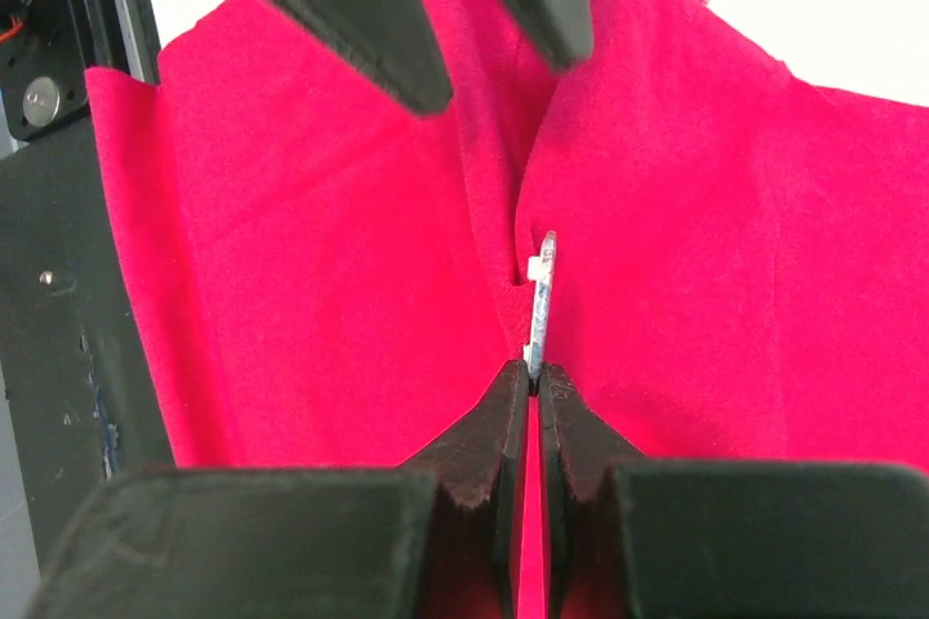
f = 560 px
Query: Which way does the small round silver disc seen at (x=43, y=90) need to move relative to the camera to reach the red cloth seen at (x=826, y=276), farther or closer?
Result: closer
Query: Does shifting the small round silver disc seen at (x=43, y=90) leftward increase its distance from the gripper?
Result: Yes.
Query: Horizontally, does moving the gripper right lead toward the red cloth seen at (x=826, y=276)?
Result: Yes.
